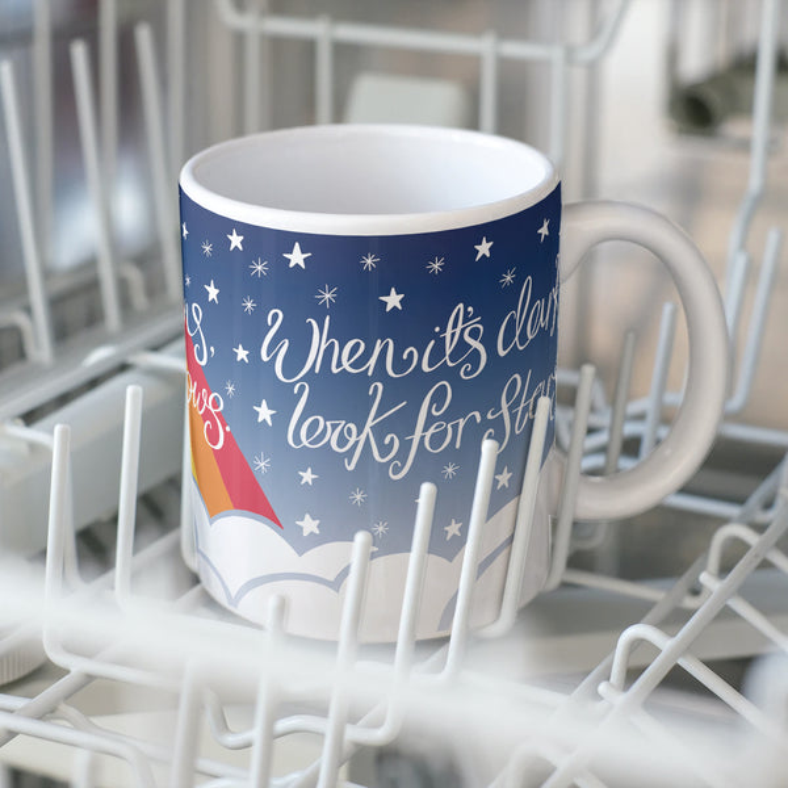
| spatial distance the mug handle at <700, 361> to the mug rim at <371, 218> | 3.9 in |
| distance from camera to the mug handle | 18.5 in |
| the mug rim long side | 3.2 in |
